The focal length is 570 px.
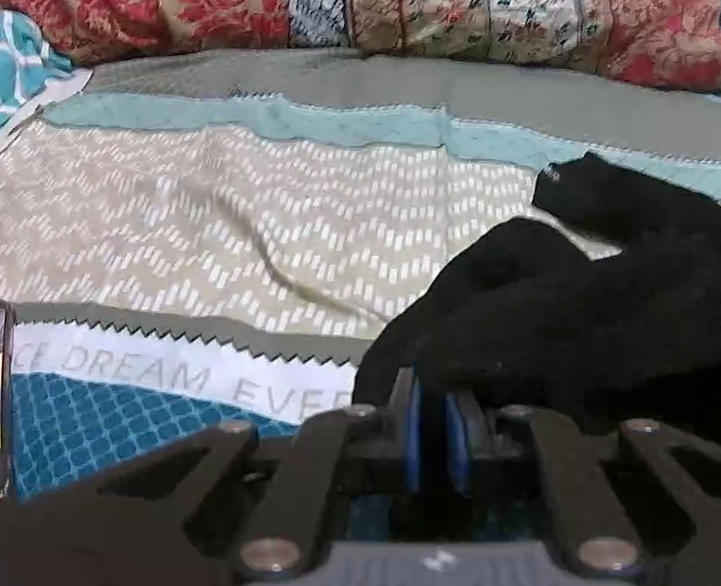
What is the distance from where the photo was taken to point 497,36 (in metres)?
0.67

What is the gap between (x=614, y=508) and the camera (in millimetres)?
65

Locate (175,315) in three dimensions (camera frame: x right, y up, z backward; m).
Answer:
(-0.110, -0.014, -0.325)

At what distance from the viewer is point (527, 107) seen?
60.5 cm

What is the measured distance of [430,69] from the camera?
0.67m

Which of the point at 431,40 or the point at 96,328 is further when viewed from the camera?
the point at 431,40

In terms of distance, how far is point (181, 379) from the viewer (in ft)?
0.95

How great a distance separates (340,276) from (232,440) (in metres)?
0.27

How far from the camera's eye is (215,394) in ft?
0.93

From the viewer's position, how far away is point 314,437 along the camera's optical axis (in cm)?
9.2

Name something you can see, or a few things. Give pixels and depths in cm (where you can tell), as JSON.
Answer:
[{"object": "black pants", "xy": [716, 335]}, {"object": "bed cover", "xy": [196, 213], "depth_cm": 40.5}]

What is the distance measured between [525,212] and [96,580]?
43.2 cm

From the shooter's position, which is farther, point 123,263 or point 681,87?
point 681,87

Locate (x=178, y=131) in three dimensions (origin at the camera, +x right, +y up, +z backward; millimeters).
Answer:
(-184, 155, -529)

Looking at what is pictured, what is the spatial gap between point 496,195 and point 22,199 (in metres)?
0.41

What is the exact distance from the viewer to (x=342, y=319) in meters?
0.33

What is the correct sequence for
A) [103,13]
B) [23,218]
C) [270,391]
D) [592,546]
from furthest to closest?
[103,13] → [23,218] → [270,391] → [592,546]

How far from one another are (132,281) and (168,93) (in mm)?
340
